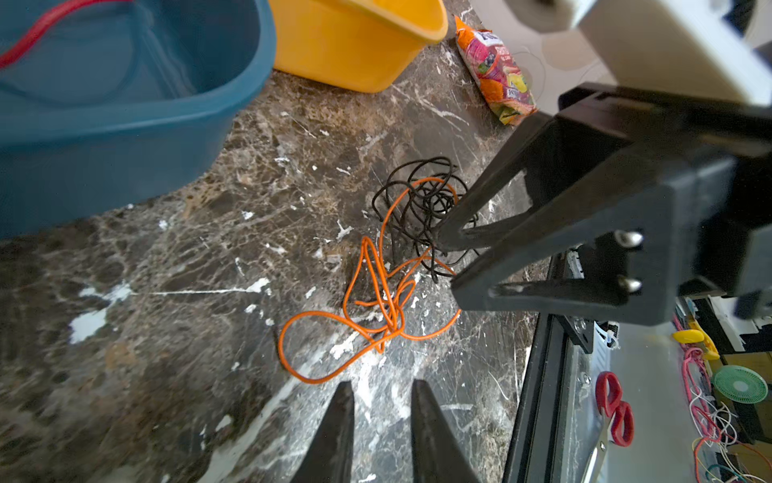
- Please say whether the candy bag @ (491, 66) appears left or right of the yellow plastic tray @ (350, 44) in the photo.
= right
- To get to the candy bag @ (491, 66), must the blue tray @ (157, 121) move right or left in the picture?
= right
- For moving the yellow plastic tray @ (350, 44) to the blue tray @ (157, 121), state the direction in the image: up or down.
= down
